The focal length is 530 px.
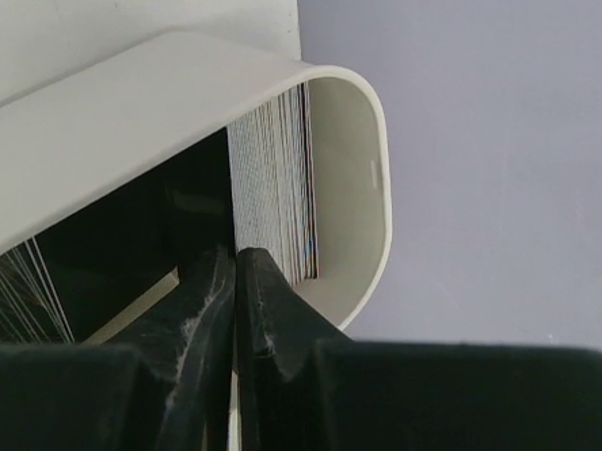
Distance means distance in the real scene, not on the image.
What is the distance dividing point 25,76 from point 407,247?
8.47 inches

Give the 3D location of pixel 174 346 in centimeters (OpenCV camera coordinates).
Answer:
(-1.8, 1.7, 7.4)

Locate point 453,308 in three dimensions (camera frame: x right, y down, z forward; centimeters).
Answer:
(8.2, 4.4, 30.3)

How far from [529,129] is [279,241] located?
0.363 ft

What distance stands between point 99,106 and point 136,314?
0.309 ft

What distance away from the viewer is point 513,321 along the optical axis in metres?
0.277

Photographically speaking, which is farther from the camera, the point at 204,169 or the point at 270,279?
the point at 204,169

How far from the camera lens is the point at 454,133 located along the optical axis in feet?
0.808

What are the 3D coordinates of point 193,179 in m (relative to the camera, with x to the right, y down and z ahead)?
(-0.038, -0.016, 0.182)

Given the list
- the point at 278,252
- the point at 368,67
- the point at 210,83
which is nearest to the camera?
the point at 210,83

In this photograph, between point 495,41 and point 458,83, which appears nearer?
point 495,41

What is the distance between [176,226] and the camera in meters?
0.204

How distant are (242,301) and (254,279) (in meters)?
0.011

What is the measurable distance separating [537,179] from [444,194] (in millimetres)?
49

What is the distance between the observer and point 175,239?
0.210 meters

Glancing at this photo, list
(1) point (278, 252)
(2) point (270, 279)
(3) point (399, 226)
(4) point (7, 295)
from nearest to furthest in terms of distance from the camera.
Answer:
(2) point (270, 279) < (4) point (7, 295) < (1) point (278, 252) < (3) point (399, 226)

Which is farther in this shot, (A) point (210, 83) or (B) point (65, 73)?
(B) point (65, 73)

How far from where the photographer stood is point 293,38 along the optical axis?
236 mm

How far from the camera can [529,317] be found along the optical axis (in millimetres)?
268

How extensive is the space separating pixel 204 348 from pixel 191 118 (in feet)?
0.252

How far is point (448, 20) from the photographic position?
0.724 feet

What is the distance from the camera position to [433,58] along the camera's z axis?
9.24 inches

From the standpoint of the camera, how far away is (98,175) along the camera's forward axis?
12.1 cm
